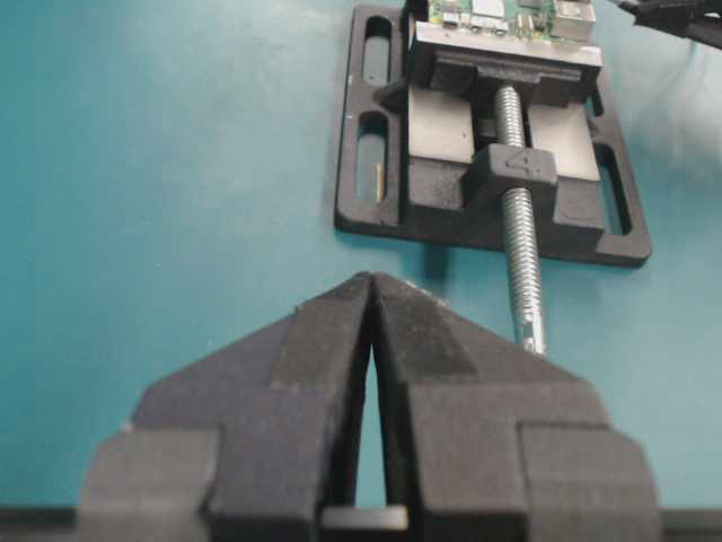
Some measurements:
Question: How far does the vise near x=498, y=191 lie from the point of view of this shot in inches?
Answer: about 13.0 inches

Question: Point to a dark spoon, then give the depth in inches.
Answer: dark spoon not visible

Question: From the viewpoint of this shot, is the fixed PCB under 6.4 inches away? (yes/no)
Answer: no

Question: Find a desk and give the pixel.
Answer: x=169, y=169

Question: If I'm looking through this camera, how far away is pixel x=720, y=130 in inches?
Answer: about 18.1 inches

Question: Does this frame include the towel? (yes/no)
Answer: no

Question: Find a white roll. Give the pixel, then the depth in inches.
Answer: white roll not found

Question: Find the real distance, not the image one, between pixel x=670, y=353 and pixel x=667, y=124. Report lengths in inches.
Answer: about 7.1 inches

